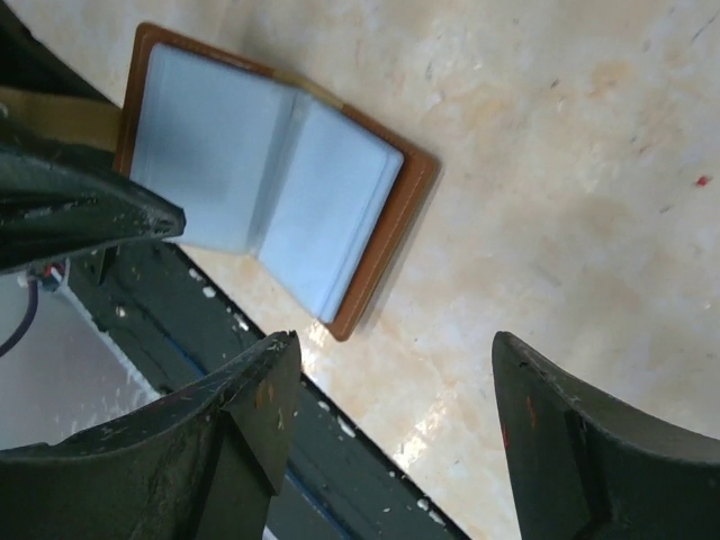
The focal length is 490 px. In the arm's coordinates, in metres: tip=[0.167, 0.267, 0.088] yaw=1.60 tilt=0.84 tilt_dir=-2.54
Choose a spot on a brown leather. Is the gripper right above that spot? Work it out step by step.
Brown leather: pixel (420, 165)
Spot straight below the gripper: (486, 292)
Error right in the picture ≈ -0.028 m
Error up in the picture ≈ 0.054 m
Picture right, in the arm's axes = (cos(yaw), sin(yaw)) = (cos(1.60), sin(1.60)) = (-0.029, 1.000)
Picture up, in the arm's axes = (-sin(yaw), cos(yaw)) = (-1.000, -0.029)
Move = error right × picture right + error up × picture up = -0.028 × (-0.029, 1.000) + 0.054 × (-1.000, -0.029) = (-0.053, -0.030) m
Target = tip + move = (0.167, 0.267) + (-0.053, -0.030) = (0.114, 0.237) m
Length of the move = √((-0.053)² + (-0.030)²) = 0.061 m
Lined up (within 0.02 m)? 0.061 ≥ 0.02, so no
